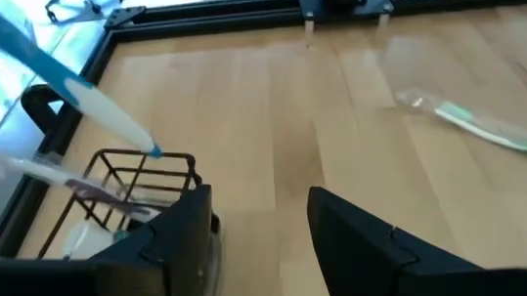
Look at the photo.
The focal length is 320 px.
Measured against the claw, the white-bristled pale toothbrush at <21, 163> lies left.
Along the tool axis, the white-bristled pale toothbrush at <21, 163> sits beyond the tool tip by 6.0 cm.
